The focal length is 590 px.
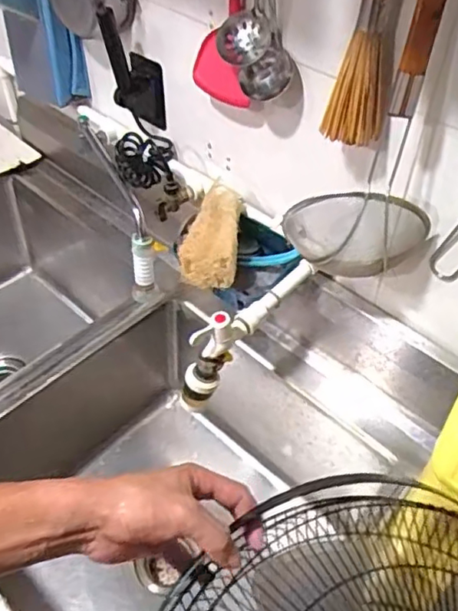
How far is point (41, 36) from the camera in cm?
100.1

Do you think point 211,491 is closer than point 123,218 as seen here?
Yes

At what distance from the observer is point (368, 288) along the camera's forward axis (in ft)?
2.743

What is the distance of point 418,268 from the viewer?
30.11 inches

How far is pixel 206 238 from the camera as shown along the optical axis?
2.667ft

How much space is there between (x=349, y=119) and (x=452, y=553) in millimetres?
451

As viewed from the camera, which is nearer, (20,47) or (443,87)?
(443,87)

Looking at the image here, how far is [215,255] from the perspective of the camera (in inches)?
31.52

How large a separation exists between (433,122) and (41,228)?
3.107 ft

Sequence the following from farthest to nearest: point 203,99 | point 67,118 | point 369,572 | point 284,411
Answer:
1. point 67,118
2. point 284,411
3. point 203,99
4. point 369,572

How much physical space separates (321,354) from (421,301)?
7.76 inches

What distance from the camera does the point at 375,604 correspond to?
1.874 ft

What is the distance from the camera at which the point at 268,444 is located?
3.371 ft

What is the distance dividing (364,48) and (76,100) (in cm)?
64.3

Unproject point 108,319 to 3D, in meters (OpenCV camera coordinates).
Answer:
(-0.195, 0.022, 0.975)

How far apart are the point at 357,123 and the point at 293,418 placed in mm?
493

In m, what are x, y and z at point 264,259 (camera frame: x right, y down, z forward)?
(0.052, -0.067, 0.861)

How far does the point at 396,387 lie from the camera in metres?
0.883

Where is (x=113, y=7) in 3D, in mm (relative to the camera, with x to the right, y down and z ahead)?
(-166, -430, 825)

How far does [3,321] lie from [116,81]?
628mm

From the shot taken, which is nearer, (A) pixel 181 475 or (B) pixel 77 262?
(A) pixel 181 475

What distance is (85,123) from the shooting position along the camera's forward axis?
38.58 inches

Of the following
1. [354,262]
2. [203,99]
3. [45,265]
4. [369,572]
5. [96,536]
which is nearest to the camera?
[96,536]
